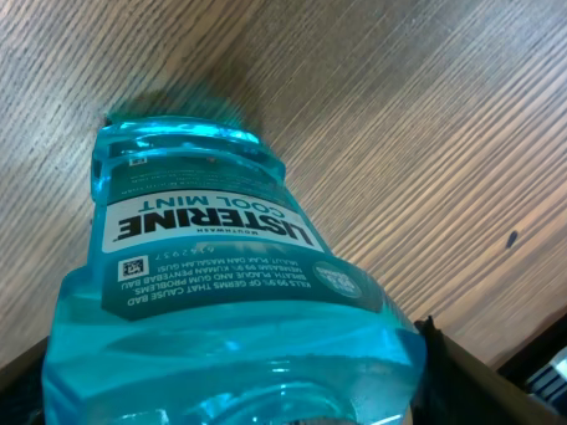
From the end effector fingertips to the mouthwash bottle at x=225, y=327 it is 3 cm.
